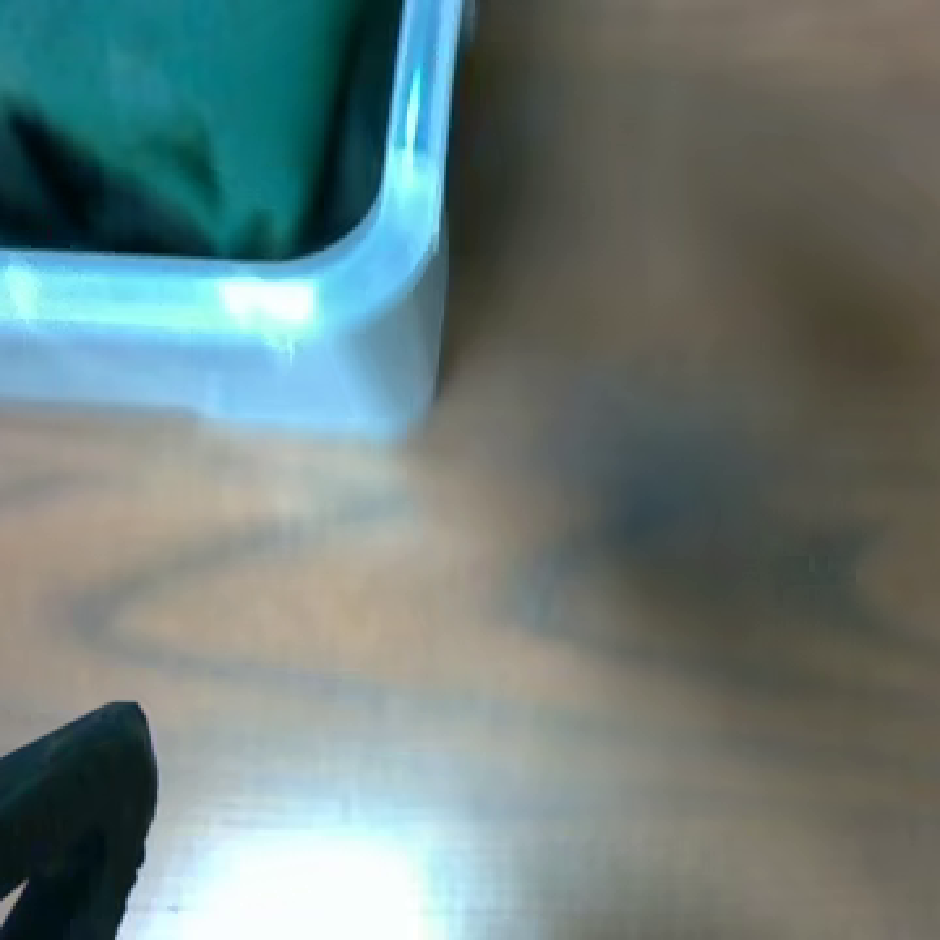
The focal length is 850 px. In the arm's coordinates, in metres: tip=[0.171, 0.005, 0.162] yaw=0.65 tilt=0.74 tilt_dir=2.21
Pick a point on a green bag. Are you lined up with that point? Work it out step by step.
Green bag: at (184, 87)
Where the gripper would land if it went straight down: (564, 754)
Gap right in the picture ≈ -0.077 m
Gap up in the picture ≈ 0.127 m
Picture right, in the arm's axes = (cos(yaw), sin(yaw)) = (cos(0.65), sin(0.65)) = (0.796, 0.605)
Picture up, in the arm's axes = (-sin(yaw), cos(yaw)) = (-0.605, 0.796)
Move = gap right × picture right + gap up × picture up = -0.077 × (0.796, 0.605) + 0.127 × (-0.605, 0.796) = (-0.138, 0.055) m
New position = tip + move = (0.171, 0.005) + (-0.138, 0.055) = (0.033, 0.060) m
Distance to move = √((-0.138)² + 0.055²) = 0.149 m
Lined up (within 0.02 m)? 0.149 ≥ 0.02, so no
